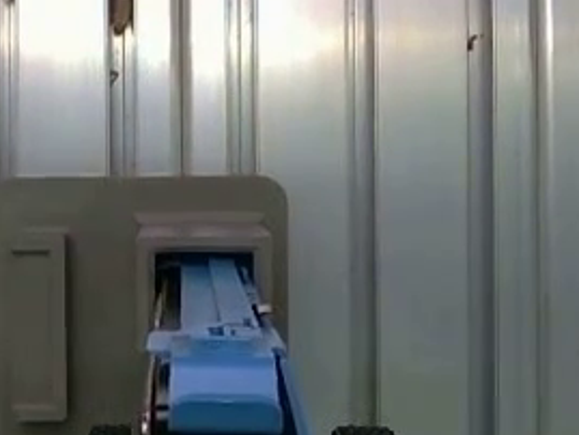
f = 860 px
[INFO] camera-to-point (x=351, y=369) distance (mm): 296
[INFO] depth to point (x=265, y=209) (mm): 281
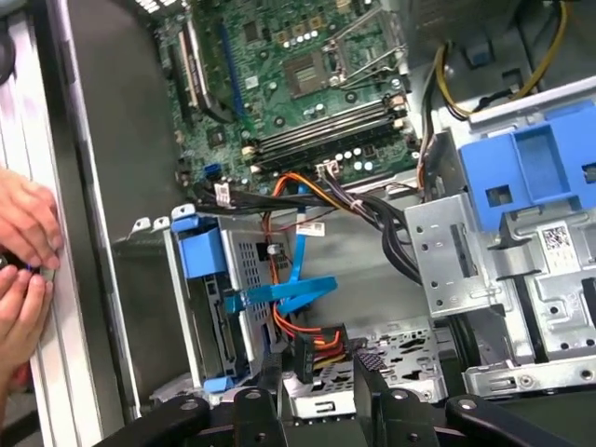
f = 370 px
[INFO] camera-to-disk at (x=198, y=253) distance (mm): 243
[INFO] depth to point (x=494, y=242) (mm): 190
